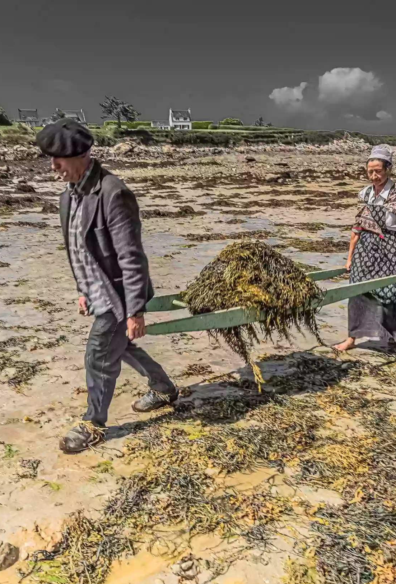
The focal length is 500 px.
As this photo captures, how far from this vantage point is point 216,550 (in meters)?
2.77

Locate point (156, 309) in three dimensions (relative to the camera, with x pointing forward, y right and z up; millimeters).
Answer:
(4063, -333, -141)

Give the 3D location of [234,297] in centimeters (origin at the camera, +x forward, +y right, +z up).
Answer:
(389, 29, -5)

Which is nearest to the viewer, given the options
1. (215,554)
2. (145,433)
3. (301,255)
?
(215,554)

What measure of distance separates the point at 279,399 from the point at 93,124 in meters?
79.2

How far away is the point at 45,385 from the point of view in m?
4.79

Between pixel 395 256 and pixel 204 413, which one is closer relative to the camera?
pixel 204 413

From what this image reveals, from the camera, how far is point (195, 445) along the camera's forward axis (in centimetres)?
372

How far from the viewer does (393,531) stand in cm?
284

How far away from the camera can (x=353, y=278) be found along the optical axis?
559 centimetres

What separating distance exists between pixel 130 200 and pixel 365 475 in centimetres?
244

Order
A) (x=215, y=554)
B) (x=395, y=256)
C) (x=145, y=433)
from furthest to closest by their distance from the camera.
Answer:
(x=395, y=256)
(x=145, y=433)
(x=215, y=554)

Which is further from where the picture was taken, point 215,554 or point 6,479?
point 6,479

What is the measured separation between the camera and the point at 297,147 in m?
63.5

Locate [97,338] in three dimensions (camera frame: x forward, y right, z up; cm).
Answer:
(345, -69, -32)

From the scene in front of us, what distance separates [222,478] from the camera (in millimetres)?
3382

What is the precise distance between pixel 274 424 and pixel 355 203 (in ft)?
52.3

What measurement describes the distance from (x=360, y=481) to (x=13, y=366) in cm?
359

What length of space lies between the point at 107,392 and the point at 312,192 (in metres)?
19.2

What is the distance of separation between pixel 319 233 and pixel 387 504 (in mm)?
10482

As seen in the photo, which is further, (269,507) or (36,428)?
(36,428)

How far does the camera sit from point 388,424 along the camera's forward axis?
13.1ft

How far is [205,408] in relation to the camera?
431cm
